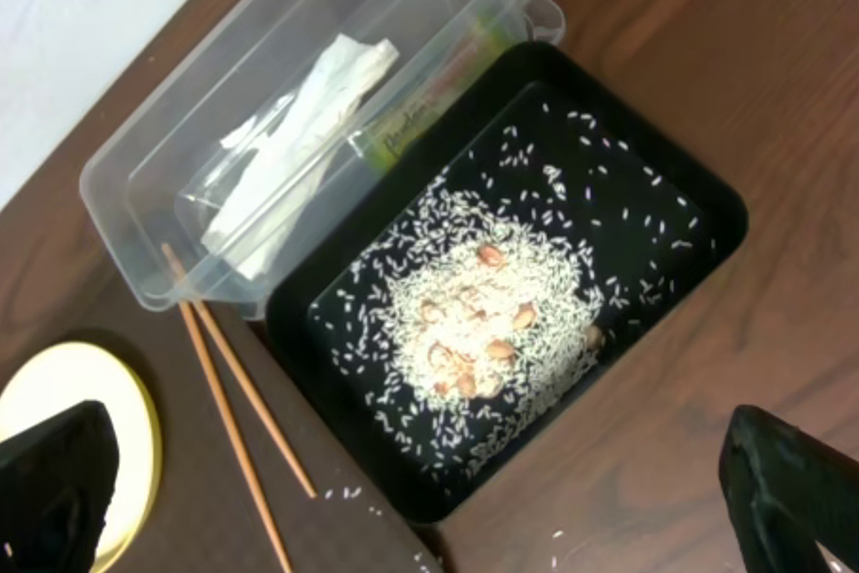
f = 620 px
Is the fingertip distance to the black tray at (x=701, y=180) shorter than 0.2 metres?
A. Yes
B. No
B
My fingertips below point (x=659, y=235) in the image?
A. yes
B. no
A
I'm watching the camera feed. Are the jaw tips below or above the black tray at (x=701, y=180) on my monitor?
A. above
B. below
B
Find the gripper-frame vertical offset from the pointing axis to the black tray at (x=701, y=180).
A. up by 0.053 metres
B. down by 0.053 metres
B
